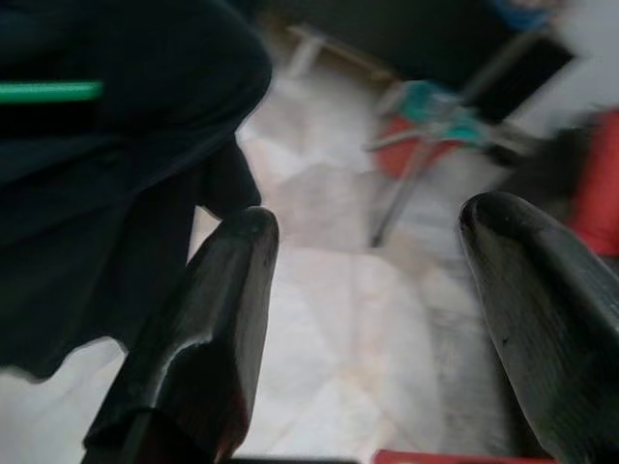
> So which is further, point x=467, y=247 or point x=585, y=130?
point x=585, y=130
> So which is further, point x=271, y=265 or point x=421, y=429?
point x=421, y=429
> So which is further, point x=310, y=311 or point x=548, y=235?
point x=310, y=311
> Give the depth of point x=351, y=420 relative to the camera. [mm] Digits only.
830
